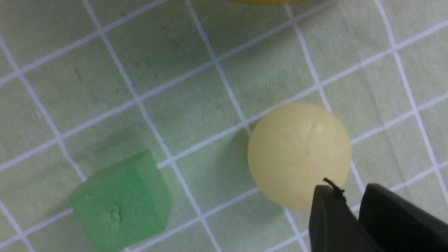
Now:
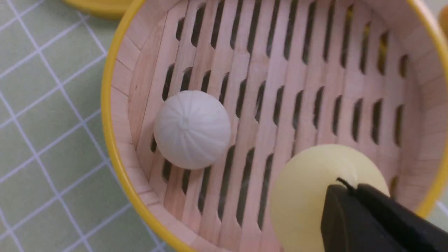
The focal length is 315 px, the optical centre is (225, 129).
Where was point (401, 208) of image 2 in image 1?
on the gripper
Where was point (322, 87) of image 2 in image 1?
out of view
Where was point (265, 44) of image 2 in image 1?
out of view
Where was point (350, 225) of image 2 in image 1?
on the gripper
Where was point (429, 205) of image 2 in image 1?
out of view
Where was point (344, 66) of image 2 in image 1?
out of view
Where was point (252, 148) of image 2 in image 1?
out of view
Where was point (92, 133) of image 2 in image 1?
out of view
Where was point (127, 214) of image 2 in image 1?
out of view
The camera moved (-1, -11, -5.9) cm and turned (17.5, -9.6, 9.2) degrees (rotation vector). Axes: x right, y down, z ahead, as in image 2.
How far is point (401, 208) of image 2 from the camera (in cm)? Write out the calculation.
In image 1: it moves with the camera, so can't triangulate
Depth ≈ 9.3 cm
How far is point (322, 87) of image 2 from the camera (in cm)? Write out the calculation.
In image 1: out of view, so can't triangulate
Depth ≈ 22.5 cm
